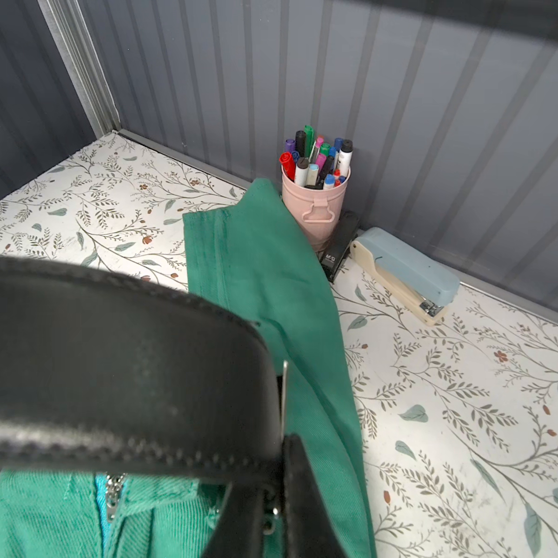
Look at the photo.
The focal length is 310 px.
- the blue stapler horizontal side vs hand: Right.
- gripper advance to level with the blue stapler: 29.5cm.
